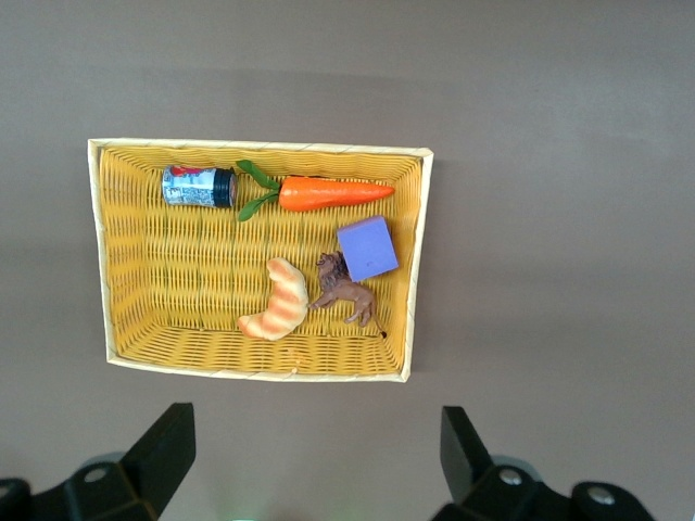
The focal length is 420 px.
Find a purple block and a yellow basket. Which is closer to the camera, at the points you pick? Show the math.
Purple block: at (365, 239), depth ~ 49.9 cm
Yellow basket: at (181, 268), depth ~ 56.6 cm
Depths: 49.9 < 56.6
Closer: purple block
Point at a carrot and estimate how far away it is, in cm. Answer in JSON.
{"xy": [300, 194], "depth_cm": 51.2}
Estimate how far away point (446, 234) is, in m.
0.56
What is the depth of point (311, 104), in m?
0.53
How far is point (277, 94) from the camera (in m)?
0.52
